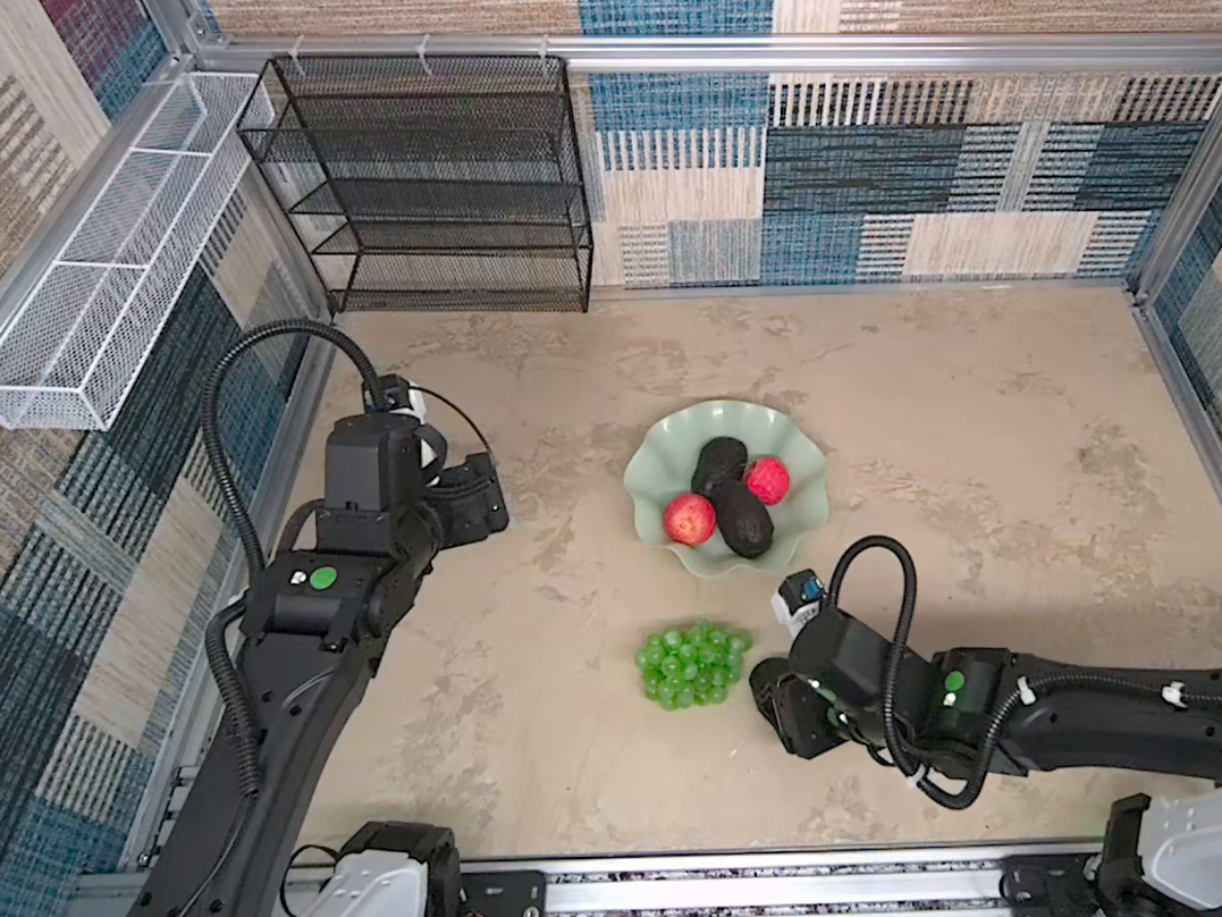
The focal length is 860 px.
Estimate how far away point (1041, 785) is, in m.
0.818
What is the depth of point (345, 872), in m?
0.617
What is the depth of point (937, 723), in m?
0.601
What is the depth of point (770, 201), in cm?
116.3
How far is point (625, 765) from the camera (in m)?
0.835
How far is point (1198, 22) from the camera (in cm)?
97.3
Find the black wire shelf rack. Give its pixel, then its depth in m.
(453, 181), 1.123 m
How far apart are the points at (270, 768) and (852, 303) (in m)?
0.954
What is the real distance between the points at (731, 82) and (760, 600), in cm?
60.2
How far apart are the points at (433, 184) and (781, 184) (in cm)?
45.6
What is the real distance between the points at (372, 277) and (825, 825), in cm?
91.4
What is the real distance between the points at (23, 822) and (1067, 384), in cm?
117.7
